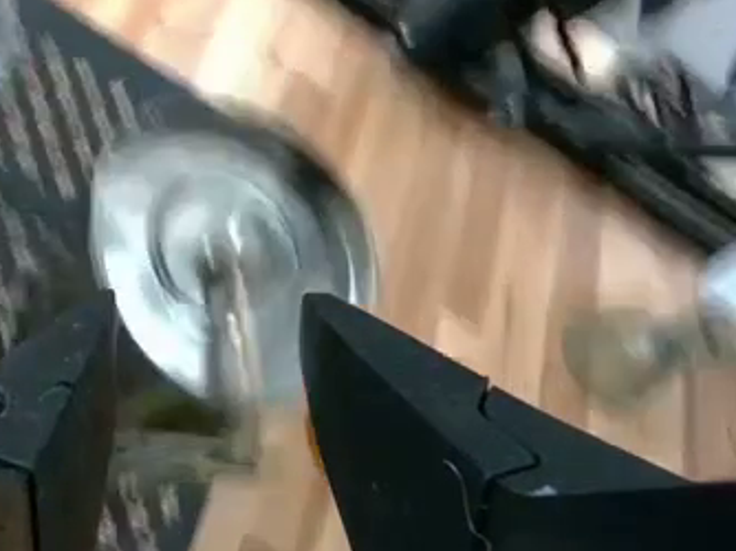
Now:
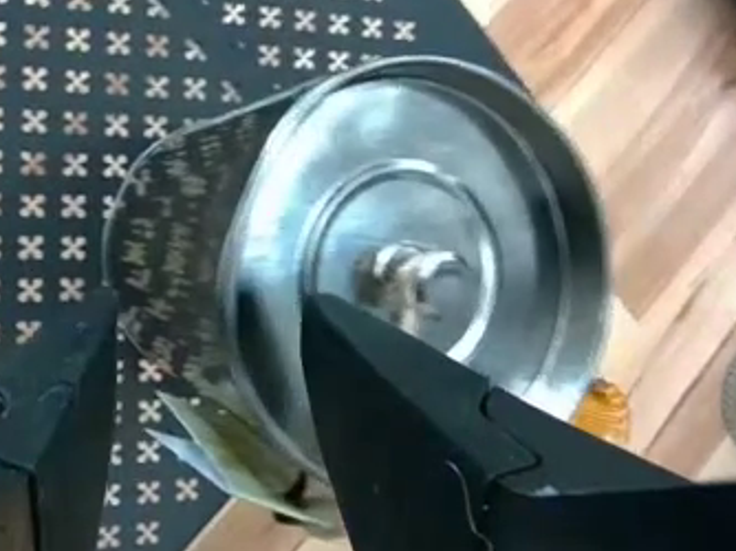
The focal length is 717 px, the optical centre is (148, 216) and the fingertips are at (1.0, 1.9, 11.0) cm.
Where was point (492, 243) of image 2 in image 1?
[280, 218]
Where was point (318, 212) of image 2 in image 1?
[150, 227]
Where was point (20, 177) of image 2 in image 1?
out of view
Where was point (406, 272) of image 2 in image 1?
[226, 251]
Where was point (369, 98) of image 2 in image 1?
[159, 150]
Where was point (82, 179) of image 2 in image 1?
out of view
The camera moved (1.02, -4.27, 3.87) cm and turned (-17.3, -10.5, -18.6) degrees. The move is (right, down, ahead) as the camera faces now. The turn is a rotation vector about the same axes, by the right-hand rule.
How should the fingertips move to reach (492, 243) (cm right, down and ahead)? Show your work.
In image 1: (280, 218)
Lens distortion: small
Corrected for the turn = (280, 218) rotated by (17.3, 10.5, 18.6) degrees = (457, 62)
Parallax in y = 62 - 243 = -181 px
Pixels from centre = 62 - 216 = -154 px
Depth = (focal length * move down - pixels from centre * move ahead) / parallax = (717 * (-4.27) - (-154) * 3.87) / (-181) = (-3061.59 - (-595.98)) / (-181) = -2465.61 / (-181) = 13.6 cm
Right of the camera = (x - centre x) * depth / focal length = (492 - 148) * 13.6 / 717 = 6.5 cm
Down from the camera = (y - centre y) * depth / focal length = (243 - 216) * 13.6 / 717 = 0.5 cm
Offset = (right, down, depth) - fingertips = (6.5, 0.5, 13.6) - (1.0, 1.9, 11.0) = (5.5, -1.4, 2.6) cm
Is that point where the fingertips would close? no
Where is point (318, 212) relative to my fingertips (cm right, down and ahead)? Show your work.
In image 1: (150, 227)
Lens distortion: small
Corrected for the turn = (150, 227) rotated by (17.3, 10.5, 18.6) degrees = (317, 29)
Parallax in y = 29 - 212 = -183 px
Pixels from centre = 29 - 216 = -187 px
Depth = (focal length * move down - pixels from centre * move ahead) / parallax = (717 * (-4.27) - (-187) * 3.87) / (-183) = (-3061.59 - (-723.69)) / (-183) = -2337.9 / (-183) = 12.8 cm
Right of the camera = (x - centre x) * depth / focal length = (318 - 148) * 12.8 / 717 = 3.0 cm
Down from the camera = (y - centre y) * depth / focal length = (212 - 216) * 12.8 / 717 = -0.1 cm
Offset = (right, down, depth) - fingertips = (3.0, -0.1, 12.8) - (1.0, 1.9, 11.0) = (2.0, -2.0, 1.8) cm
Is that point where the fingertips would close? no
